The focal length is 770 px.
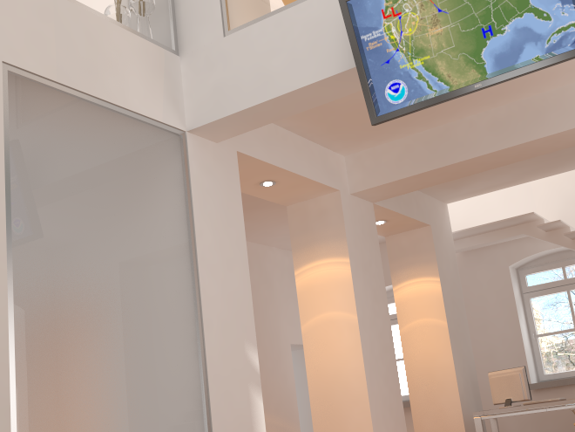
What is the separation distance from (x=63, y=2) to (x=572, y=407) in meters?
6.23

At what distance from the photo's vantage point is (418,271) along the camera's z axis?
933 centimetres

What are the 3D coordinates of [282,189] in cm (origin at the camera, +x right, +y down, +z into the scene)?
(-4, -25, 729)

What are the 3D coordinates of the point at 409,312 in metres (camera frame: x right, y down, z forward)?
(1.48, 1.18, 9.31)

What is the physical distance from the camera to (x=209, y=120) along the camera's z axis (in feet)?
18.3

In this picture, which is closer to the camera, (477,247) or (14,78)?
(14,78)

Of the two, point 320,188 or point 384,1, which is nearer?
point 384,1

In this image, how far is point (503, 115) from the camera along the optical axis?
6.92 meters

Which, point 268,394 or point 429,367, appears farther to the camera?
point 268,394

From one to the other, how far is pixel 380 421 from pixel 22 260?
158 inches

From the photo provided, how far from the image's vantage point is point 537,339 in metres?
10.6

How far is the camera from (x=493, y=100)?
6800 mm

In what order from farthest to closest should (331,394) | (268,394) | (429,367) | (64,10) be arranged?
(268,394)
(429,367)
(331,394)
(64,10)

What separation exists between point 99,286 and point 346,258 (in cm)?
320

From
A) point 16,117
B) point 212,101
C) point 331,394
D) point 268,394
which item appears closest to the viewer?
point 16,117

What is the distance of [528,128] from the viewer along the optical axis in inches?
266

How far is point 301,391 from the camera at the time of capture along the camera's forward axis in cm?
1178

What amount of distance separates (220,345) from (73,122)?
1798 mm

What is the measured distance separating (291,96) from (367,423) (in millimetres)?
3242

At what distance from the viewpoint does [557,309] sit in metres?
12.2

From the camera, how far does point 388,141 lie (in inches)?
296

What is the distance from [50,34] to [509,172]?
5846mm

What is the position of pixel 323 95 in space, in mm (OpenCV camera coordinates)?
(251, -828, 5328)
